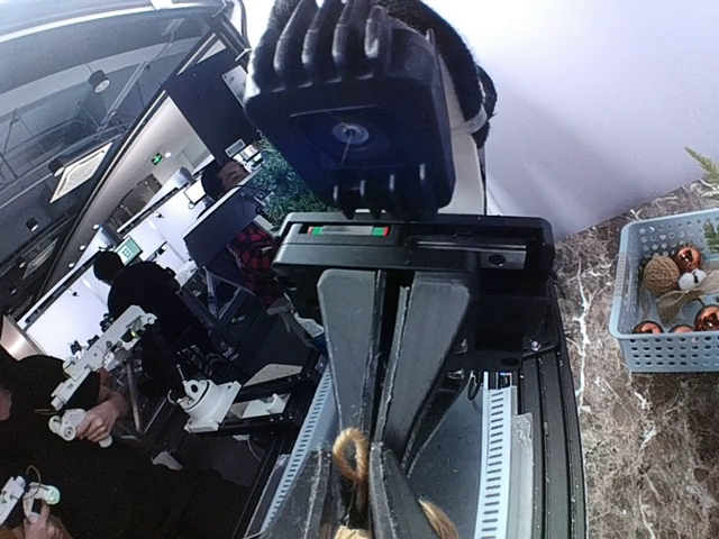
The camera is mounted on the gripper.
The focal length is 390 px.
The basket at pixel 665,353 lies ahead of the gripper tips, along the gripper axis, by 0.19 m.
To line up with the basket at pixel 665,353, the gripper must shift right.
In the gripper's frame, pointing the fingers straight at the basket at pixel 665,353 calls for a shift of 0.35 m right and 0.13 m down.
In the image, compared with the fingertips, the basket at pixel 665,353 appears higher.
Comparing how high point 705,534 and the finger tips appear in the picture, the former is lower.
